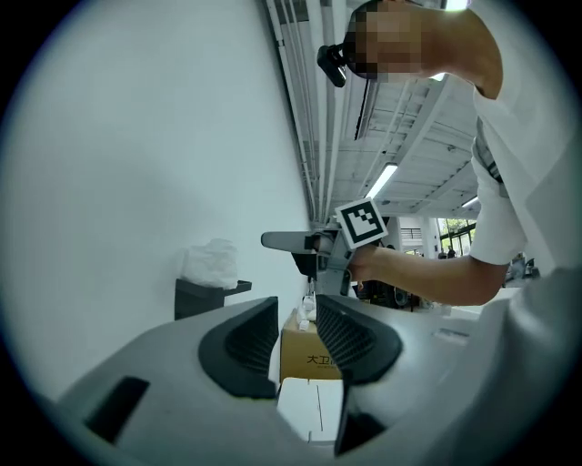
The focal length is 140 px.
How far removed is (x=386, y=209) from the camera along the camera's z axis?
3.533 m

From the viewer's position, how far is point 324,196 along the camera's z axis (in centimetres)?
285.2

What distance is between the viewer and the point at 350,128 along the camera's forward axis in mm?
1338

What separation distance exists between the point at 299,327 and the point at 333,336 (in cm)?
115.2

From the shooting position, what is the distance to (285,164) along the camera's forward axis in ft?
3.507

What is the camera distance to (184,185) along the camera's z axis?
0.244m

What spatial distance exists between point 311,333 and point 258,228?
861 mm

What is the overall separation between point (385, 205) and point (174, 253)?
4.186 meters

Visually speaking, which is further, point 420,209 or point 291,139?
point 420,209

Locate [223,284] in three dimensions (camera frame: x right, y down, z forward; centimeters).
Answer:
(-14.4, 10.8, 25.4)

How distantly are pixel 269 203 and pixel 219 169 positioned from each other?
422 mm

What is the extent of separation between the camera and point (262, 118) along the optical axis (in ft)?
1.938

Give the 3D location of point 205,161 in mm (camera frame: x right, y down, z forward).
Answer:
(-226, -183, 298)

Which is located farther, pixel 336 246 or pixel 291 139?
pixel 291 139

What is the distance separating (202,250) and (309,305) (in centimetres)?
158.0

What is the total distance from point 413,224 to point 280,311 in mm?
4651

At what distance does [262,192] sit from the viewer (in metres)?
0.667

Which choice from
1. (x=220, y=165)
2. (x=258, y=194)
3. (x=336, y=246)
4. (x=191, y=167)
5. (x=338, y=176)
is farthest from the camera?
(x=338, y=176)

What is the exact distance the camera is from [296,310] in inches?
59.46

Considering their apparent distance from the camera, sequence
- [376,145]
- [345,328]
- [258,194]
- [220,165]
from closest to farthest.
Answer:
[345,328], [220,165], [258,194], [376,145]

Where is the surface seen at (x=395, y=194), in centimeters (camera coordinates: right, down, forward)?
(243.0, -90.2, 278.2)

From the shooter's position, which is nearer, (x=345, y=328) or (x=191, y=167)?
(x=345, y=328)

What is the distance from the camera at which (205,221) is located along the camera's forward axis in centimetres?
31.5
